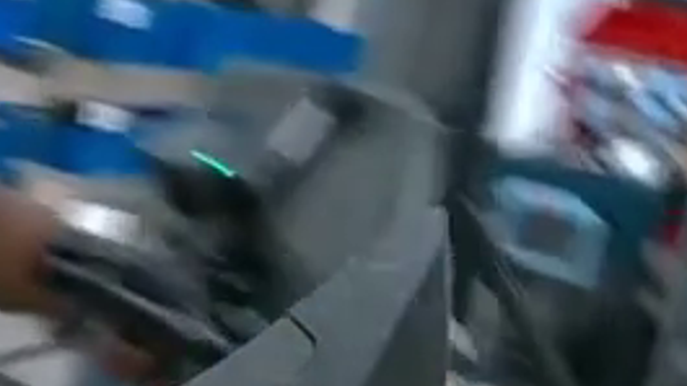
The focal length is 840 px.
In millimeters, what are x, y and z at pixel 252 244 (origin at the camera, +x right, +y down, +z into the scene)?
(-73, 42, 749)

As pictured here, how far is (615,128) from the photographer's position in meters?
1.673

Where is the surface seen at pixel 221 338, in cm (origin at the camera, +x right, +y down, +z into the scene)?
(-8.6, 10.6, 66.9)

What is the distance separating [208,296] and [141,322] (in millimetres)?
61

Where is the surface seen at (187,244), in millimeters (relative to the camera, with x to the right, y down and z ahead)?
(-116, 38, 695)

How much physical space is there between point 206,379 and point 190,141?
63.8 cm

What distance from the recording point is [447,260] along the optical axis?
0.327ft

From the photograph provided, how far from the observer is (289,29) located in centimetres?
357.4

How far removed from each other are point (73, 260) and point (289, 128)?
8.74 inches

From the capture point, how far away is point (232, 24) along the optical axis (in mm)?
3560

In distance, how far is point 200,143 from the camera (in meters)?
0.701

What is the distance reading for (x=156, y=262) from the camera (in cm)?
66.5

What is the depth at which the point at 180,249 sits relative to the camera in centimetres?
69.0

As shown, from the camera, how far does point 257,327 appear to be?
744 millimetres

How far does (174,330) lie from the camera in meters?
0.648
